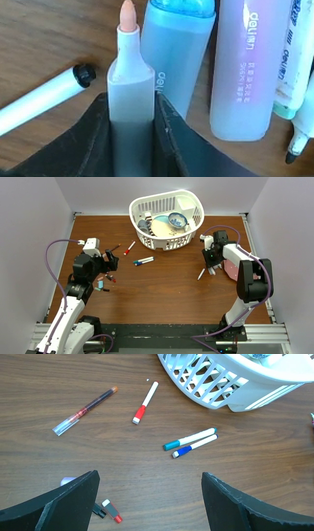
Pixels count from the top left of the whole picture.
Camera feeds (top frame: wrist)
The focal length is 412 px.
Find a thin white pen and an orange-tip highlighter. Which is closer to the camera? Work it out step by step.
Thin white pen: pixel (12, 116), depth: about 16.8 cm
Orange-tip highlighter: pixel (129, 61), depth: about 12.1 cm
Comparison: 12.1 < 16.8
Closer to the camera: orange-tip highlighter
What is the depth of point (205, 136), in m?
0.178
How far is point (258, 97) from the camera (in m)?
0.151
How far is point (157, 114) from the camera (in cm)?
12.0
